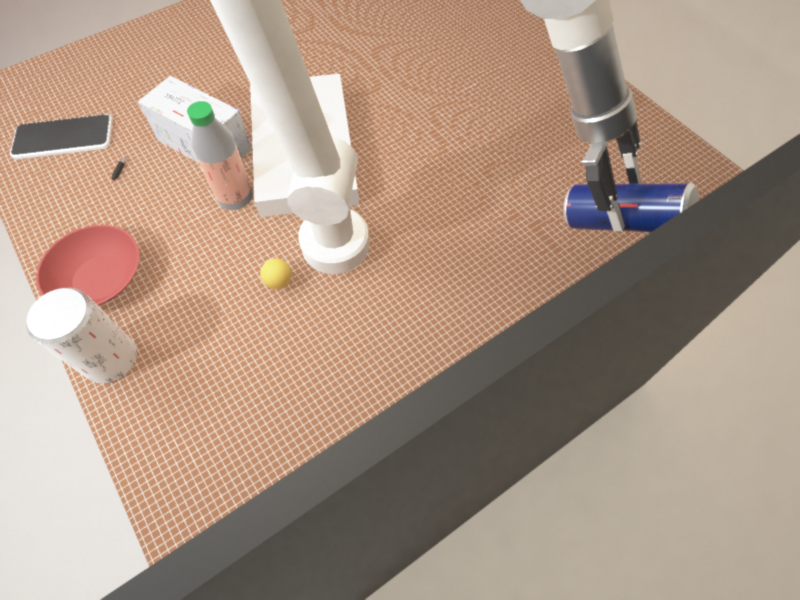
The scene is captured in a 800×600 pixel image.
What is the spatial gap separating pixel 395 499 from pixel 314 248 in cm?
40.4

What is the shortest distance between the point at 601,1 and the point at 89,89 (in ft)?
2.717

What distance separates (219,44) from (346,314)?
0.588 metres

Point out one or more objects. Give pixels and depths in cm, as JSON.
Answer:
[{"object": "can", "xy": [633, 203], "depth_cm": 59.8}]

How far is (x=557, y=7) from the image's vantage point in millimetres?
446

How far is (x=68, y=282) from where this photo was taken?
0.730 meters

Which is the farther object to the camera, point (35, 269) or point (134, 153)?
point (134, 153)

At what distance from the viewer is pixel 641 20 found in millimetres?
2031

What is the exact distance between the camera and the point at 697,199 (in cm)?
59.3

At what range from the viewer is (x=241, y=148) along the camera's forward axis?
0.829 m

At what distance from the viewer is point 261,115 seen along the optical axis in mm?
836

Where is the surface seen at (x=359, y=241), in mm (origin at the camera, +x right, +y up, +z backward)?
(-53, 76, -724)

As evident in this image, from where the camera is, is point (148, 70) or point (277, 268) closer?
point (277, 268)

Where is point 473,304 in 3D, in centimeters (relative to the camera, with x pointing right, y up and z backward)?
(9.5, -0.6, -71.7)

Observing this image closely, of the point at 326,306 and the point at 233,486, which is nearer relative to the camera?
the point at 233,486

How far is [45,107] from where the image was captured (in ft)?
2.947

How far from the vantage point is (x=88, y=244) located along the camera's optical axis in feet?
2.455

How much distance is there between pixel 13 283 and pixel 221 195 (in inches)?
42.91
